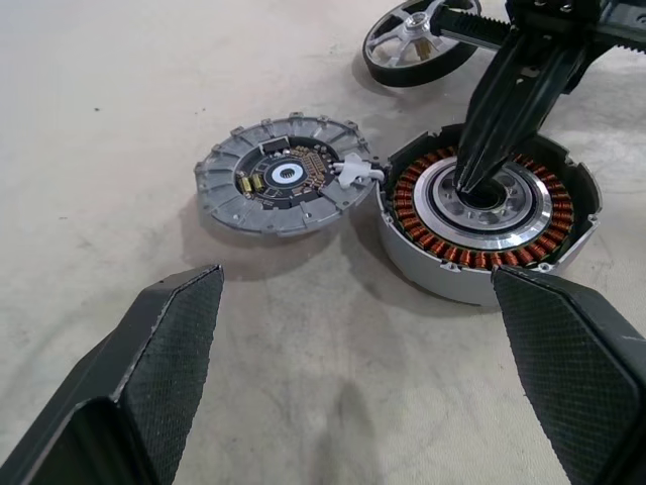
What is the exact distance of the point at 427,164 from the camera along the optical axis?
20.4 centimetres

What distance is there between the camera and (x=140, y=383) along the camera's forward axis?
62 mm

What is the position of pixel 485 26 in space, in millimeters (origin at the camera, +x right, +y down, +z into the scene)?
(83, -110, 200)

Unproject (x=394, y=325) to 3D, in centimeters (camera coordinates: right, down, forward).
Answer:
(3.2, 3.7, 17.6)

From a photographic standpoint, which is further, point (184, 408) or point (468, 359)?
point (468, 359)

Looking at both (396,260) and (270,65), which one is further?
(270,65)

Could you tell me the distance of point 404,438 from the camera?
0.485 ft

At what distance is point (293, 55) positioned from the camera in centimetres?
34.2

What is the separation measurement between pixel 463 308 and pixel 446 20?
0.152 meters

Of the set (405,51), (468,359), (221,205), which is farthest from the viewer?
(405,51)

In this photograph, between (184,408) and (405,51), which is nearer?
(184,408)

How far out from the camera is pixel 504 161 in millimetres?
174

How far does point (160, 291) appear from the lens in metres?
0.077

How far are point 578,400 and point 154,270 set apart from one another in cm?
20.2

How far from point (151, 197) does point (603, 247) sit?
0.835ft

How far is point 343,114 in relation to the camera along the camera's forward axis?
0.917 feet

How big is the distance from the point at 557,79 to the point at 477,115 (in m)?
0.033

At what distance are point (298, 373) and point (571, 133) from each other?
21.3 cm

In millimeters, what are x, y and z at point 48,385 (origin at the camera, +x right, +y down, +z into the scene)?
(-127, 67, 182)

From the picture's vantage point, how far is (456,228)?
17.4 cm

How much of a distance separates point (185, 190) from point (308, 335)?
13.4cm

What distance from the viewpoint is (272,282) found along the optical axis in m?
0.200

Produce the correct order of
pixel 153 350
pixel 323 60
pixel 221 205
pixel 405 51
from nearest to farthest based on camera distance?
pixel 153 350
pixel 221 205
pixel 405 51
pixel 323 60
